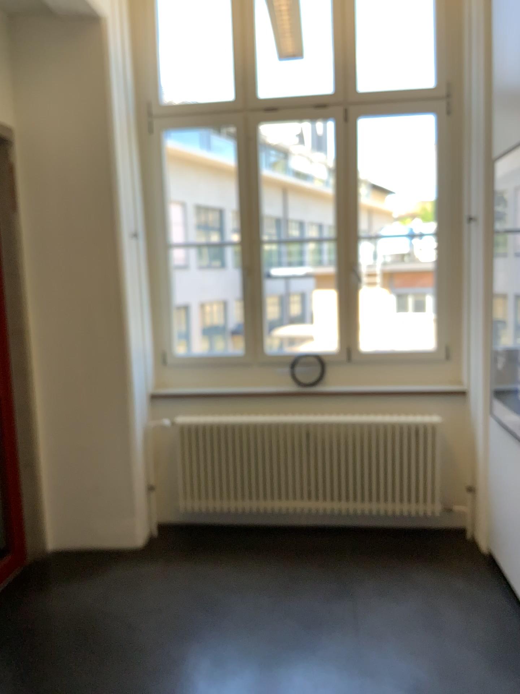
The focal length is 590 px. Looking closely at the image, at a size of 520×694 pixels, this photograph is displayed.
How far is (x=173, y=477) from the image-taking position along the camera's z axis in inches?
146

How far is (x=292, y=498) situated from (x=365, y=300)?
133cm

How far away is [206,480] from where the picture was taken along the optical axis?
3.71 metres

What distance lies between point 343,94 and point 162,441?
2.43 meters

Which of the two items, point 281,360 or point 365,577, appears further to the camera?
point 281,360

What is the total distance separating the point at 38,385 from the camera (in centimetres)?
341

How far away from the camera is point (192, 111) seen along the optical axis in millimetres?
3752

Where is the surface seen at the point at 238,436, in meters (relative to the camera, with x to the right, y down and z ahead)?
(-0.13, 0.60, 3.64)

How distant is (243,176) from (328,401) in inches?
60.0

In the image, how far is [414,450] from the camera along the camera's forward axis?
11.8 ft

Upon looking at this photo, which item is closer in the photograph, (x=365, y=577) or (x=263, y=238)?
(x=365, y=577)

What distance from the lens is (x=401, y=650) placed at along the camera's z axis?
250cm

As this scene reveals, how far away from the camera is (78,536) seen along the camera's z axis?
3559mm

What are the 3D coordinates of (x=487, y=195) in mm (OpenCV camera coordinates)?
(1161, -732, 2990)

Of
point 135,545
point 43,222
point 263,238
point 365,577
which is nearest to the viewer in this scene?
point 365,577

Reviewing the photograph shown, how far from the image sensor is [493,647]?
250 cm

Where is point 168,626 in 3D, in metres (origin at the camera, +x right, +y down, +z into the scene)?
(-0.42, 1.32, 2.72)

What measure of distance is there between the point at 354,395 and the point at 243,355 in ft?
2.55

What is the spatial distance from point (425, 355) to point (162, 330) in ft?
5.67

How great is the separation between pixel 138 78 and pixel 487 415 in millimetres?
2942

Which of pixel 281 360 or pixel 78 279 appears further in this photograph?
pixel 281 360

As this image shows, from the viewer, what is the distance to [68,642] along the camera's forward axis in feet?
8.60

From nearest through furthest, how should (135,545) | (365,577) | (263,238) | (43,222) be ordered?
(365,577) → (43,222) → (135,545) → (263,238)
